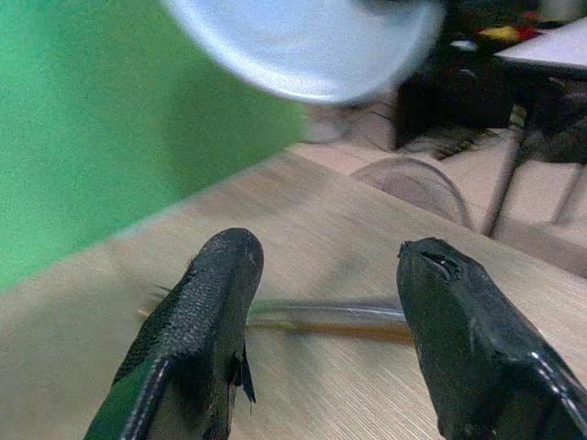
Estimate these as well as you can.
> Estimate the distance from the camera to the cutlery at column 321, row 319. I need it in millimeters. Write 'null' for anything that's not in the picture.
259 mm.
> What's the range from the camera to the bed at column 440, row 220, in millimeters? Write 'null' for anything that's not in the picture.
null
